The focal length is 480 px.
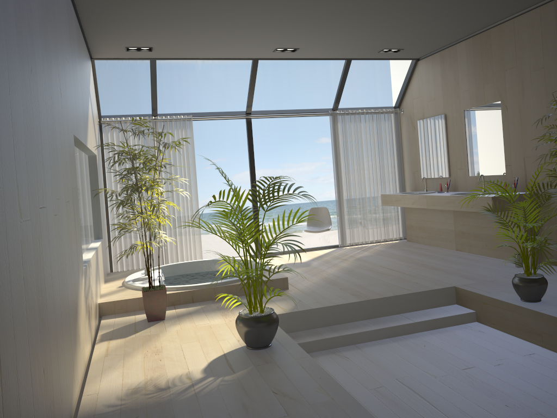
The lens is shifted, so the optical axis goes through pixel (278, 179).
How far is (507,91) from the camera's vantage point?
553 centimetres

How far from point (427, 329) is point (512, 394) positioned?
1.24 m

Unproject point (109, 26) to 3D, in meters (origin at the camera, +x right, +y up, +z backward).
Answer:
(-1.67, 1.52, -4.75)

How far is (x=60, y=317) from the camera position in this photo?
2.33 meters

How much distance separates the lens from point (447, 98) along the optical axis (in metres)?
6.56

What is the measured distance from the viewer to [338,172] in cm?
738

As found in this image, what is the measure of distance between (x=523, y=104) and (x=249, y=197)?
1279cm

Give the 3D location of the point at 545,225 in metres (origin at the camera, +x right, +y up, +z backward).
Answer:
(2.86, -0.49, -5.16)

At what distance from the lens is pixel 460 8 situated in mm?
5012

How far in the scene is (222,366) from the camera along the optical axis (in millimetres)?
2983

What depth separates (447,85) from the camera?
6.56 meters

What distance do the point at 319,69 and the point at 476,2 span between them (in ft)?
42.7

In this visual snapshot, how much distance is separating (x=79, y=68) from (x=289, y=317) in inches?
111

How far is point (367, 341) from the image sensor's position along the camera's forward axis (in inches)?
156

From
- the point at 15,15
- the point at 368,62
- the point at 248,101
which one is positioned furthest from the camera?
the point at 368,62

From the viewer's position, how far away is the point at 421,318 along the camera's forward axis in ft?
13.8

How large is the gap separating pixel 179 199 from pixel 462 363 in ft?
14.1

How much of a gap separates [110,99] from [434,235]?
12469mm

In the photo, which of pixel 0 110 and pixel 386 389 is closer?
pixel 0 110

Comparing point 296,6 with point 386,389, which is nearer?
point 386,389

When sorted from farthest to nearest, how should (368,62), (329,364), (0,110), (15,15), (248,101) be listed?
1. (368,62)
2. (248,101)
3. (329,364)
4. (15,15)
5. (0,110)

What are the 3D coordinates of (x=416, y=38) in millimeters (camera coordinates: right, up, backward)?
(1732, 1772, -6047)
